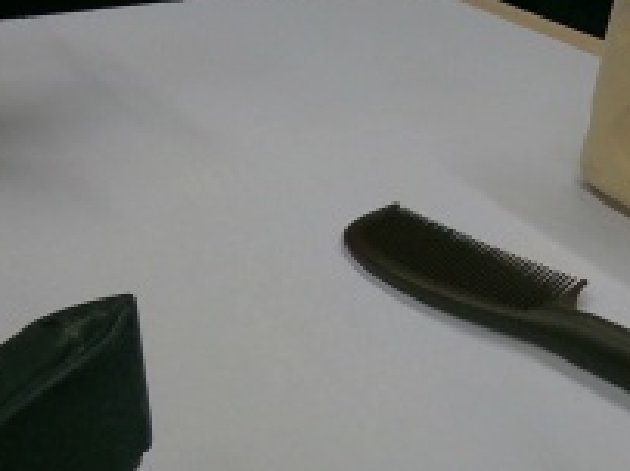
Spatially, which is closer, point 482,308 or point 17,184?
point 482,308

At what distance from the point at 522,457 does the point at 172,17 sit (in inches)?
19.69

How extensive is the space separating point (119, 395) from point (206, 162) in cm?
30.2

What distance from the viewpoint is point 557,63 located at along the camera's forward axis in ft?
1.69

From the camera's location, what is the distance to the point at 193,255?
0.30 meters

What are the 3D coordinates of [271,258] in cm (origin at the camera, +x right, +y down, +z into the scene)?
(-1.8, 1.0, 30.0)

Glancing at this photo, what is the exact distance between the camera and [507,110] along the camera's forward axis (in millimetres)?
437

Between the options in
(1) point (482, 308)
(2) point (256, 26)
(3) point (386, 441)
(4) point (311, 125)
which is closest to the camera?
(3) point (386, 441)

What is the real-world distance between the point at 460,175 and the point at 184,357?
185 mm

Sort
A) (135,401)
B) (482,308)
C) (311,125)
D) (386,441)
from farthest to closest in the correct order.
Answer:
1. (311,125)
2. (482,308)
3. (386,441)
4. (135,401)

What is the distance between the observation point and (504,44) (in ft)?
1.79

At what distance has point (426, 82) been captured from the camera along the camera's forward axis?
479 millimetres

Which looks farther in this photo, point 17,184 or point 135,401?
point 17,184

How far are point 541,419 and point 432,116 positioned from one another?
25.2cm

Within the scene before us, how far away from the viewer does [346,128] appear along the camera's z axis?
16.24 inches

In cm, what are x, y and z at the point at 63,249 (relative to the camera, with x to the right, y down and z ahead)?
(-10.6, 0.7, 31.0)

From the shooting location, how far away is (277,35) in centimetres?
55.5

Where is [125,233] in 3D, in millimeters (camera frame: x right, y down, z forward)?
(-83, 0, 319)

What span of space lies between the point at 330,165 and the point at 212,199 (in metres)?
0.07

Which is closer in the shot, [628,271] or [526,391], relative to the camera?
[526,391]

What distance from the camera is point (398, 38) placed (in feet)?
1.82

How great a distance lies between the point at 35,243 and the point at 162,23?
319 mm

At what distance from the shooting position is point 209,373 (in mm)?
242
